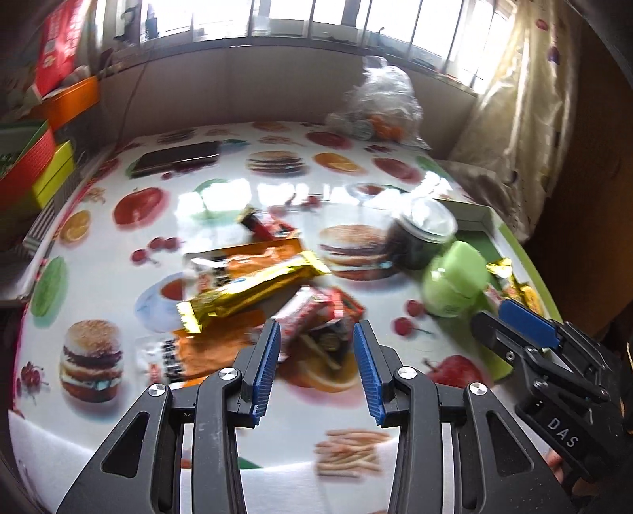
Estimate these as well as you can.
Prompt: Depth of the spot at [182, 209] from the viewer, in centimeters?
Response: ~27.1 cm

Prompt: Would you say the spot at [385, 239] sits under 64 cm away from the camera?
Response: yep

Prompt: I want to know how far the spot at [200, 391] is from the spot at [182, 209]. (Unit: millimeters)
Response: ~267 mm

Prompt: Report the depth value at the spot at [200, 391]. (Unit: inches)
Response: ~2.6 in

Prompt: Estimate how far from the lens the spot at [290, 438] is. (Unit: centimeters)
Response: ~14.2 cm

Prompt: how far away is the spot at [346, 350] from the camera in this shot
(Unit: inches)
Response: ~7.2 in

